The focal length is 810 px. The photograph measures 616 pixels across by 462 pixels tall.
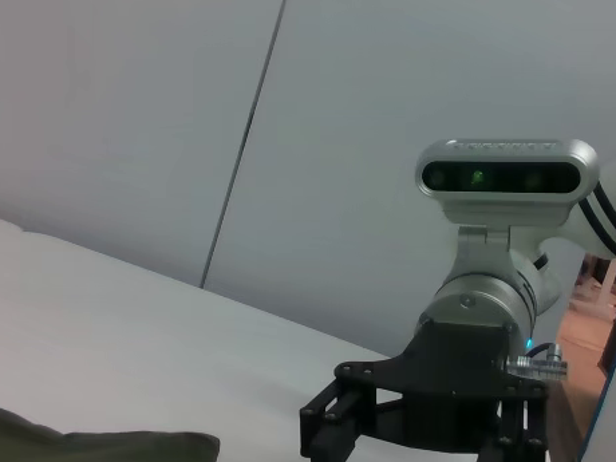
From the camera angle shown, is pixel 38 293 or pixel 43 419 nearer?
pixel 43 419

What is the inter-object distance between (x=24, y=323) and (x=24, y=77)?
0.408 metres

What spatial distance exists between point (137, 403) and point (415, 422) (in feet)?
0.776

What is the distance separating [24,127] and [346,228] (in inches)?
15.22

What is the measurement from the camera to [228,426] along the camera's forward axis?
550 mm

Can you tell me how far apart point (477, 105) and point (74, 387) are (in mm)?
512

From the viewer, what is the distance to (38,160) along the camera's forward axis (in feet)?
3.082

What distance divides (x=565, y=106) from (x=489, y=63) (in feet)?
0.293

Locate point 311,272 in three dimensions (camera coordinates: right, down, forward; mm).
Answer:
(4, 46, 900)

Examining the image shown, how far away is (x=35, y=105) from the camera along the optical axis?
93.4 cm

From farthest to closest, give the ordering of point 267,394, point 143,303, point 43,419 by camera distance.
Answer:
point 143,303 → point 267,394 → point 43,419

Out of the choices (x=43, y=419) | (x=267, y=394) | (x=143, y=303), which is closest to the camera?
(x=43, y=419)

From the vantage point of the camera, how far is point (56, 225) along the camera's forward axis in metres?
0.941

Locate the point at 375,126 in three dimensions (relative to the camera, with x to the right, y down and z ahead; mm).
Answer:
(73, -112, 873)

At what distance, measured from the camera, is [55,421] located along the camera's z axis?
48.3 centimetres

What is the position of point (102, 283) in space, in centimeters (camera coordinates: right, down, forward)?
(-20.0, 5.1, 79.8)

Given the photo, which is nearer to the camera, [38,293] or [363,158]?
[38,293]

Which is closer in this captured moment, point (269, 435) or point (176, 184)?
point (269, 435)

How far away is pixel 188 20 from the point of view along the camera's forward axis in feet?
2.929

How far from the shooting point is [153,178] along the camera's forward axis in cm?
91.9

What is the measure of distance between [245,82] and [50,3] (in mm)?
241

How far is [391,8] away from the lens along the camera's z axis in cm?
85.7

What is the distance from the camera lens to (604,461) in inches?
75.78
